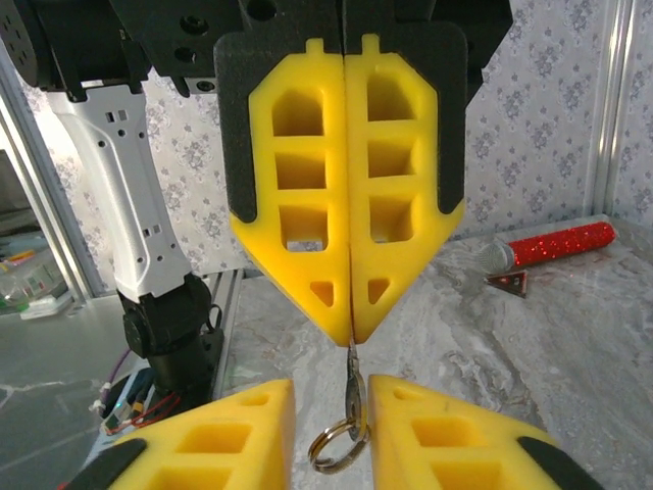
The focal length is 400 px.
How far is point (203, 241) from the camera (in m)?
0.754
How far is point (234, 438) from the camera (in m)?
0.073
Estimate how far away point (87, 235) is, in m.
0.718
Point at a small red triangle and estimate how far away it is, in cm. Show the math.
Position in the image: (511, 283)
Edges: (489, 284), (525, 284)
Span in the image = 525 - 489 = 36 px
Actual span: about 5.0 cm
Depth = focal length * actual span / span in the image = 400 * 5.0 / 36 = 55.6 cm
